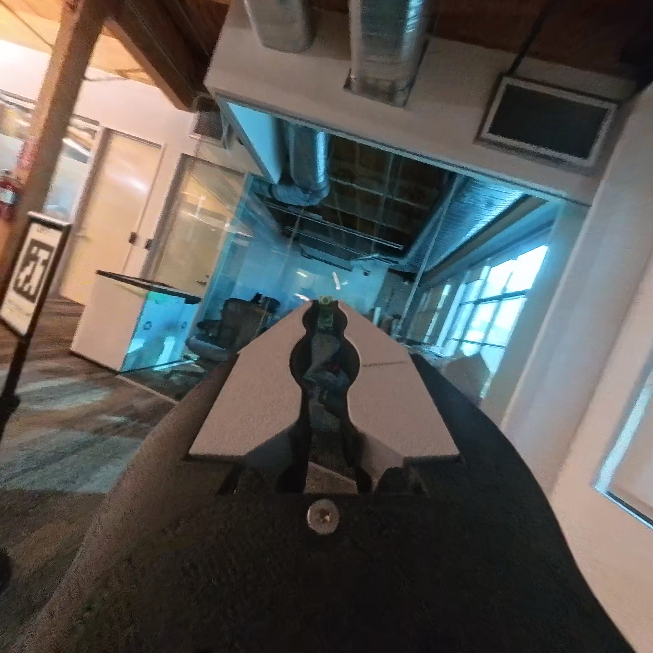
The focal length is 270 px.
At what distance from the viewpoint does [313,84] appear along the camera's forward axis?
200.5 centimetres

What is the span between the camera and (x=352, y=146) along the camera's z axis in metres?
3.47

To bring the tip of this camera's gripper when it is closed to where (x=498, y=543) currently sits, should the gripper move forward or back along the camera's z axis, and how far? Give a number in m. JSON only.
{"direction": "back", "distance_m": 0.106}

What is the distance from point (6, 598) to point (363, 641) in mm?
1439

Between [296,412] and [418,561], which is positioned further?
[296,412]

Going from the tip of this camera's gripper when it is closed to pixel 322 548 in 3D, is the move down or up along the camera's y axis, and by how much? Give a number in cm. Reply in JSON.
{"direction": "down", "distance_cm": 5.1}

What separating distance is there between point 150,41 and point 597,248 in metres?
4.31

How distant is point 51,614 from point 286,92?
8.802 feet

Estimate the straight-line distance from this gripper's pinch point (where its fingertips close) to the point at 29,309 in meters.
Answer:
0.90

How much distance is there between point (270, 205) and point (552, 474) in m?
4.63

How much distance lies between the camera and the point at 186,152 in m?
3.54

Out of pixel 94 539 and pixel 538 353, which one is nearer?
pixel 94 539

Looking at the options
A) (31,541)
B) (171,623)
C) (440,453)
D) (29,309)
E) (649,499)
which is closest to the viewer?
(171,623)

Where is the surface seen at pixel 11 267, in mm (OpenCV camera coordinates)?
(-868, -164, 756)

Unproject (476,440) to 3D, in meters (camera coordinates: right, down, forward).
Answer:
(0.037, 0.028, 0.067)

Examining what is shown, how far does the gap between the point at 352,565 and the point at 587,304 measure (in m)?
2.28

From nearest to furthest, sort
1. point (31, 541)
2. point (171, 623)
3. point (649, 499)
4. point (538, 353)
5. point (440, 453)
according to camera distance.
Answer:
point (171, 623) → point (440, 453) → point (31, 541) → point (649, 499) → point (538, 353)

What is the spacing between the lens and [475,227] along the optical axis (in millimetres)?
3298

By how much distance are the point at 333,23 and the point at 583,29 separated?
63.66 inches

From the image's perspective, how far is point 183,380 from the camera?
2.66 metres

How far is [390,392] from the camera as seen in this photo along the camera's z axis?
3.18 inches

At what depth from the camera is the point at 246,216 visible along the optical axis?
388.3 cm

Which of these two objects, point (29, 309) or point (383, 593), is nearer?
point (383, 593)

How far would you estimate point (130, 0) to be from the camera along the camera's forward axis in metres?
2.45

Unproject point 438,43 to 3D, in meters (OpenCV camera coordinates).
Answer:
(0.775, -1.956, 1.895)

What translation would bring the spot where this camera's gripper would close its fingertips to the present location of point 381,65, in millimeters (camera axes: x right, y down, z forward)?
(352, -1659, 1600)

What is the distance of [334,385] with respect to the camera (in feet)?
7.58
